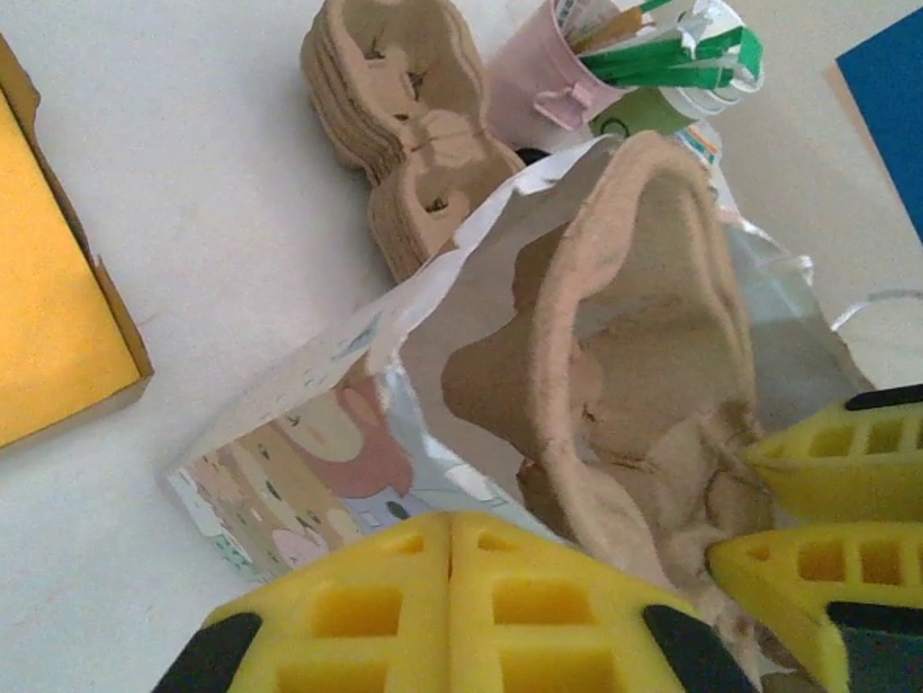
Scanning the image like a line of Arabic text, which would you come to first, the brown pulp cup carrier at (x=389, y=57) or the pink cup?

the pink cup

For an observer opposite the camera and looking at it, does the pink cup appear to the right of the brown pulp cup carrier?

no

